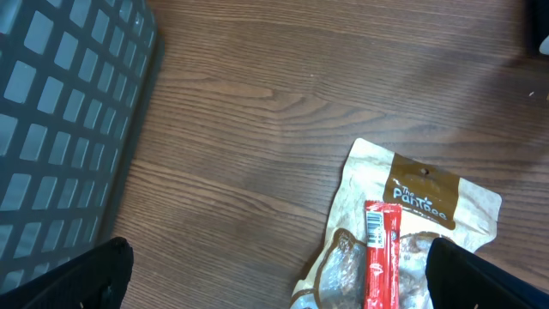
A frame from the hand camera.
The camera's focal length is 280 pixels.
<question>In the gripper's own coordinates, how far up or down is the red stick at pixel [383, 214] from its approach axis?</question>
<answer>The TCP, moving up or down in the tool frame to center on the red stick at pixel [383, 214], needs to go 0.092 m down.</answer>
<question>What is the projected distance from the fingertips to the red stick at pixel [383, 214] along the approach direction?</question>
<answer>The approach-axis offset between the TCP and the red stick at pixel [383, 214] is 0.139 m.</answer>
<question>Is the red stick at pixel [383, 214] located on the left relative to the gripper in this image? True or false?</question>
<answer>False</answer>
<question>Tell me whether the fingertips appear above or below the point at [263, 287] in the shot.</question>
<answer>In the shot, the fingertips are above the point at [263, 287].</answer>
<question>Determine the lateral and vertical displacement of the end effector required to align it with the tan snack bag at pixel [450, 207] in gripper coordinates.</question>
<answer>The alignment correction needed for the tan snack bag at pixel [450, 207] in the end effector's frame is 0.171 m to the right and 0.093 m down.</answer>
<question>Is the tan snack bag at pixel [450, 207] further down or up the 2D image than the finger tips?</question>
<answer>In the 2D image, the tan snack bag at pixel [450, 207] appears further up.</answer>
